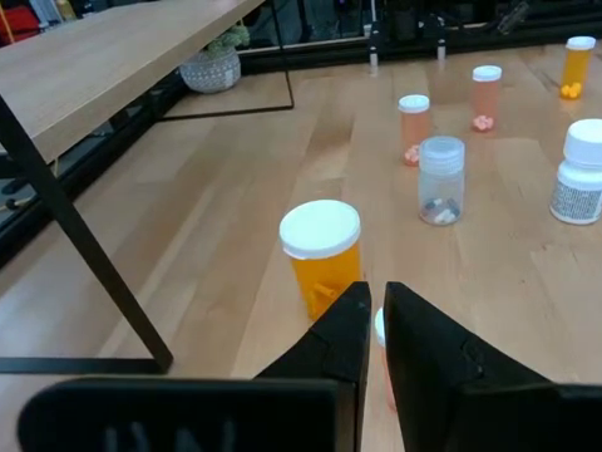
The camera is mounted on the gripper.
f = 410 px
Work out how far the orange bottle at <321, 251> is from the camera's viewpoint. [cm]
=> 21.6 centimeters.
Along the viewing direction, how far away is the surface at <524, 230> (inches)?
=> 11.3 inches.
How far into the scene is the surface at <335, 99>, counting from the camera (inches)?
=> 22.2 inches.
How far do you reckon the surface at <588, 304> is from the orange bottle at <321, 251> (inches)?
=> 6.6 inches.
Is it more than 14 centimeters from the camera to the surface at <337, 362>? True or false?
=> False.
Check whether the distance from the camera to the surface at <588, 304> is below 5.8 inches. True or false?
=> False.
